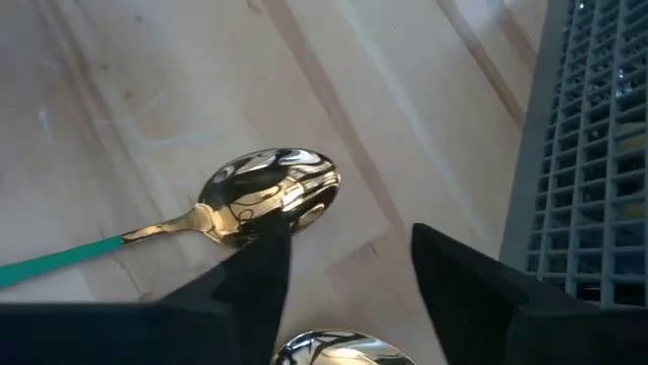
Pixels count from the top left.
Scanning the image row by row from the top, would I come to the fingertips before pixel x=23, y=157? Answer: No
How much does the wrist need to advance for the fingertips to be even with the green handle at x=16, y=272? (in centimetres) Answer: 1 cm
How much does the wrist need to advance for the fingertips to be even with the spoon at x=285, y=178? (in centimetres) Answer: 3 cm
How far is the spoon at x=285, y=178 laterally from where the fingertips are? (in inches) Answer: 1 in to the left
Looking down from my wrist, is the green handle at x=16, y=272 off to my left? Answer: Yes
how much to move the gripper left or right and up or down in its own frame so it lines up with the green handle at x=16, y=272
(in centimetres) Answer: 13 cm to the left; 2 cm down
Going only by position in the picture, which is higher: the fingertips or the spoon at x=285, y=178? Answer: The spoon at x=285, y=178
